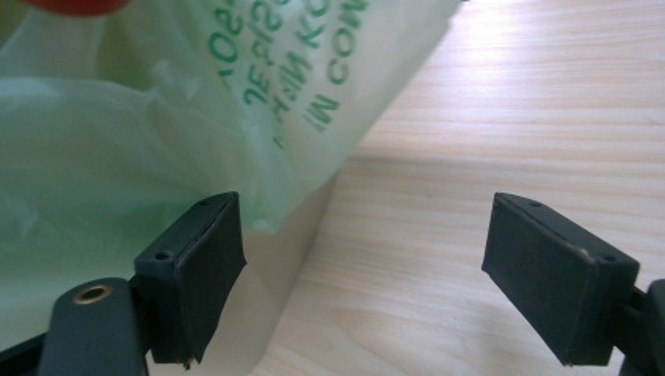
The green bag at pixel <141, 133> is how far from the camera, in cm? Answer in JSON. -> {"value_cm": 7.4}
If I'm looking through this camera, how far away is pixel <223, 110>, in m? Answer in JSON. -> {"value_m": 0.088}
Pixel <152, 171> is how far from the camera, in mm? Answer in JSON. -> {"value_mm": 79}
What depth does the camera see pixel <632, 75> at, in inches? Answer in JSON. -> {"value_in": 6.6}
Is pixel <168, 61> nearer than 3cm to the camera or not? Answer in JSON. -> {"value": false}
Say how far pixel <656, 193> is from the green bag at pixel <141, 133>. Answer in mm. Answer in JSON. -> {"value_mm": 181}
